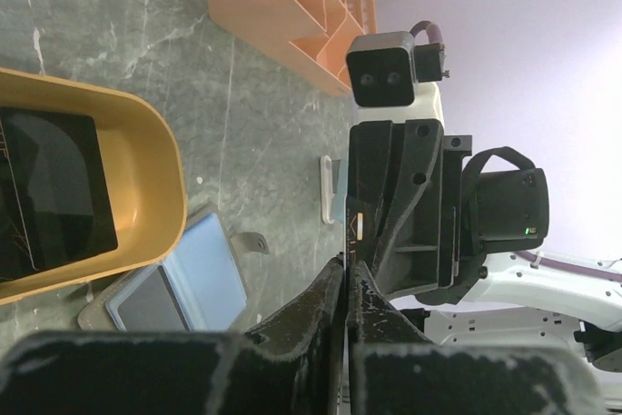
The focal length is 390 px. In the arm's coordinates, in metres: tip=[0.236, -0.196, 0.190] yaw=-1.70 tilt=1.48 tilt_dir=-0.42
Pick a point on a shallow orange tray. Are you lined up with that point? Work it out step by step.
Shallow orange tray: at (136, 140)
Going straight down, the gripper lands at: (73, 283)
Offset right in the picture ≈ 0.032 m
Offset up in the picture ≈ 0.105 m
Picture right, in the arm's axes = (cos(yaw), sin(yaw)) = (cos(-1.70), sin(-1.70)) = (-0.129, -0.992)
Picture up, in the arm's axes = (-sin(yaw), cos(yaw)) = (0.992, -0.129)
Move = offset right * picture right + offset up * picture up = 0.032 * (-0.129, -0.992) + 0.105 * (0.992, -0.129) = (0.100, -0.045) m
Target = tip + move = (0.236, -0.196) + (0.100, -0.045) = (0.336, -0.241) m
Length of the move = sqrt(0.100^2 + (-0.045)^2) = 0.110 m
Lined up (within 0.02 m)? 0.110 >= 0.02, so no
